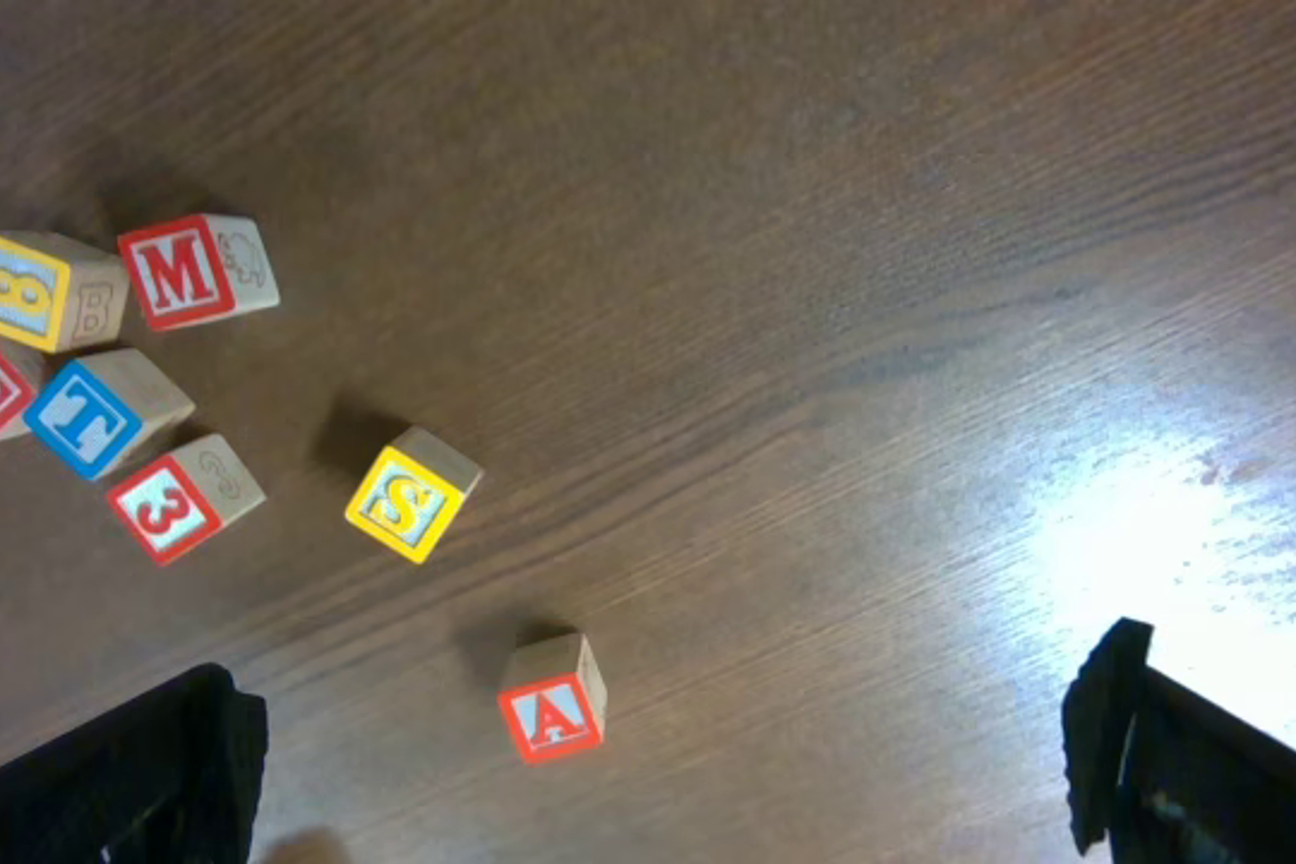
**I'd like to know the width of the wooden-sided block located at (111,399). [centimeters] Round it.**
4 cm.

